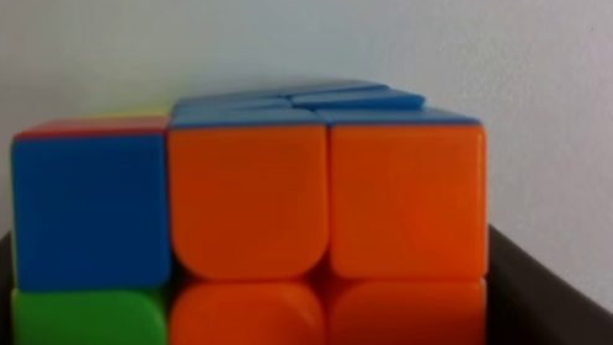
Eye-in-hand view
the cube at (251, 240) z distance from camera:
0.085 meters
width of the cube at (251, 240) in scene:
0.018 meters
